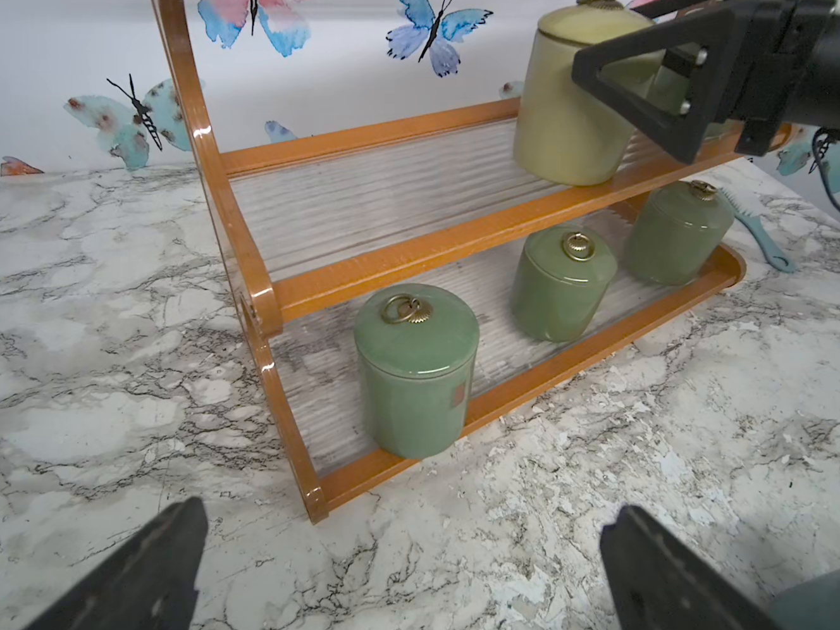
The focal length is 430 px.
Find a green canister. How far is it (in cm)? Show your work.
Pixel: (417, 326)
Endpoints: (360, 370), (472, 370)
Apparent size = 472 - 360 = 112 px
True size ≈ 6.8 cm
Distance = focal length * true size / apparent size = 430 * 6.8 / 112 = 26.1 cm
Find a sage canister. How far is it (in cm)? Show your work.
Pixel: (683, 222)
Endpoints: (641, 210), (710, 255)
Apparent size = sqrt((710 - 641)^2 + (255 - 210)^2) = 82 px
True size ≈ 7.6 cm
Distance = focal length * true size / apparent size = 430 * 7.6 / 82 = 39.9 cm
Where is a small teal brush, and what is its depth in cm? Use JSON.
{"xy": [746, 212], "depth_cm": 58.1}
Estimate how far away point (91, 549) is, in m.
0.268
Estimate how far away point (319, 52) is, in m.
0.514
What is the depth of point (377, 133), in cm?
32.8
